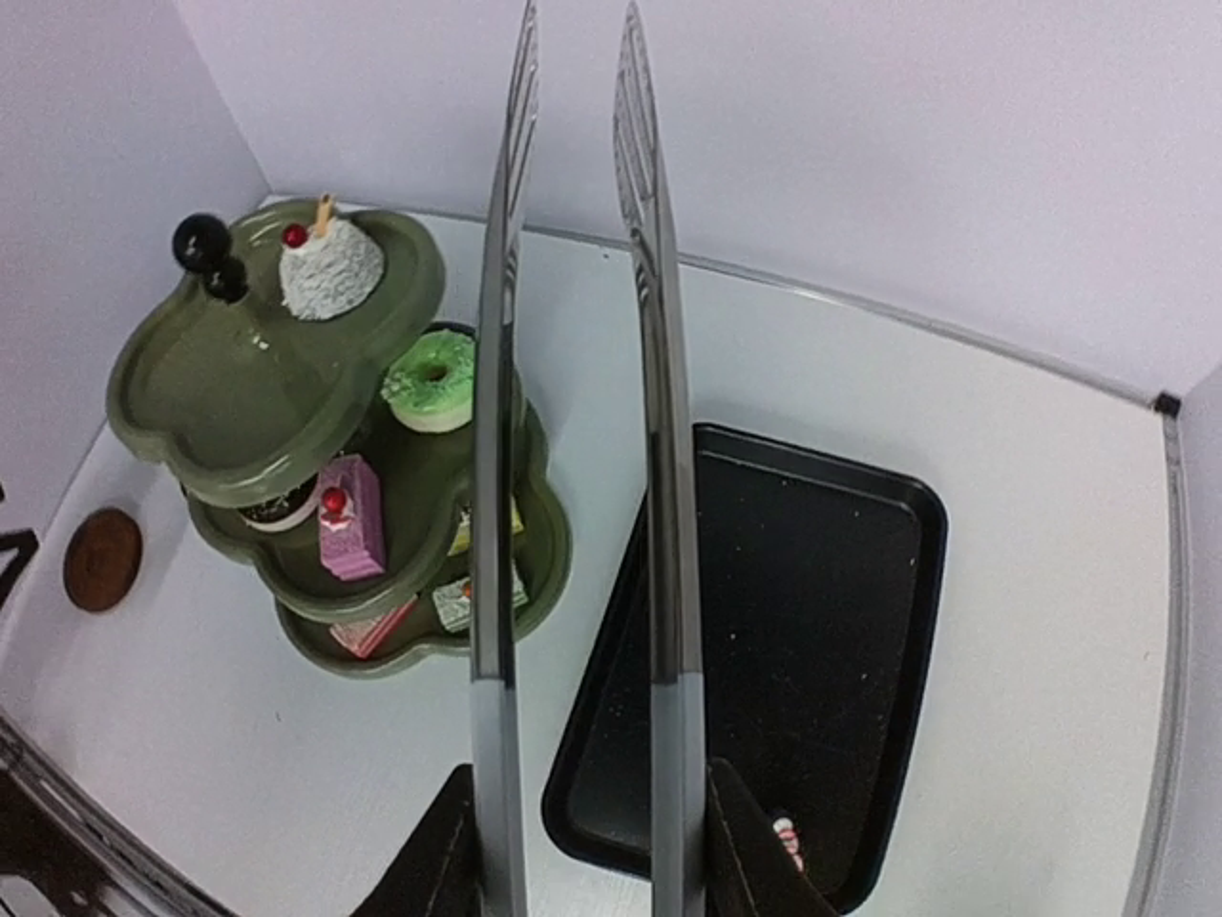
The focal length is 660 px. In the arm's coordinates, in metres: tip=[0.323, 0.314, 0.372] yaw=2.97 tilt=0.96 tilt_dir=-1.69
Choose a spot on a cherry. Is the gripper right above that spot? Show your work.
Cherry: pixel (294, 235)
Where the gripper would land: (641, 785)
Offset right in the picture ≈ -0.154 m
Offset up in the picture ≈ 0.242 m
Picture right, in the arm's axes = (cos(yaw), sin(yaw)) = (cos(2.97), sin(2.97)) = (-0.985, 0.171)
Picture up, in the arm's axes = (-sin(yaw), cos(yaw)) = (-0.171, -0.985)
Move = offset right · picture right + offset up · picture up = -0.154 · (-0.985, 0.171) + 0.242 · (-0.171, -0.985) = (0.110, -0.265) m
Goal = tip + move = (0.323, 0.314) + (0.110, -0.265) = (0.433, 0.049) m
Distance to move = √(0.110² + (-0.265)²) = 0.287 m
Lined up (within 0.02 m)? 0.287 ≥ 0.02, so no
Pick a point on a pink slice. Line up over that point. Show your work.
Pink slice: pixel (348, 516)
Where the gripper would land: (641, 785)
Offset right in the picture ≈ -0.150 m
Offset up in the picture ≈ 0.138 m
Picture right, in the arm's axes = (cos(yaw), sin(yaw)) = (cos(2.97), sin(2.97)) = (-0.985, 0.171)
Picture up, in the arm's axes = (-sin(yaw), cos(yaw)) = (-0.171, -0.985)
Move = offset right · picture right + offset up · picture up = -0.150 · (-0.985, 0.171) + 0.138 · (-0.171, -0.985) = (0.124, -0.162) m
Goal = tip + move = (0.323, 0.314) + (0.124, -0.162) = (0.447, 0.152) m
Distance to move = √(0.124² + (-0.162)²) = 0.204 m
Lined up to begin with (within 0.02 m)? 0.204 ≥ 0.02, so no
